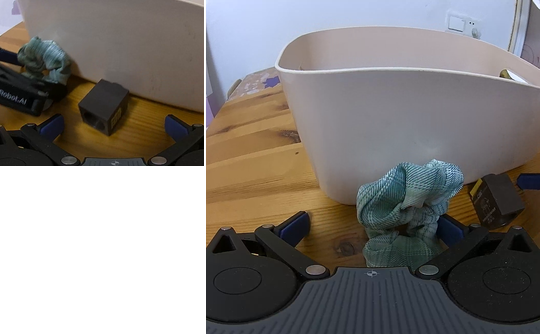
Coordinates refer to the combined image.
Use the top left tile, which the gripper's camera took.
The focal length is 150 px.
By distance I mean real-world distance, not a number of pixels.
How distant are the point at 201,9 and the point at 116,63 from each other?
9.0 cm

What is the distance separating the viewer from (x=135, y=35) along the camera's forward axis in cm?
11.3

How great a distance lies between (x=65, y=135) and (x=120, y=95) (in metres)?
0.069

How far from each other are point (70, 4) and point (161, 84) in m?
0.113

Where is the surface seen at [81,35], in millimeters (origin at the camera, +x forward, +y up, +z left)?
(139, 44, 20)

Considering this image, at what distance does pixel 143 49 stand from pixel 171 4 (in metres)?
0.046

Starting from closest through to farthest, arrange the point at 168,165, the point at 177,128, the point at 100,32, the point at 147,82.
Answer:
the point at 168,165 < the point at 177,128 < the point at 100,32 < the point at 147,82

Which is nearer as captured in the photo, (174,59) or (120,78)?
(174,59)

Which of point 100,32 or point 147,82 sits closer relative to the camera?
point 100,32

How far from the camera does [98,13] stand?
4.43 inches

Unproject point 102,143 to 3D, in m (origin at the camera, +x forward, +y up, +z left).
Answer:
(0.139, -0.059, 0.000)

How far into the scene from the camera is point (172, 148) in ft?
0.211

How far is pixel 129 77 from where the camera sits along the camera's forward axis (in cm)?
15.2

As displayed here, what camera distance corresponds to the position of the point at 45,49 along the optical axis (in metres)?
0.159

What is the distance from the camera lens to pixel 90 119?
0.142m

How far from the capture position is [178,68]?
0.118 m

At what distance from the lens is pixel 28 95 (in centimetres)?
11.9
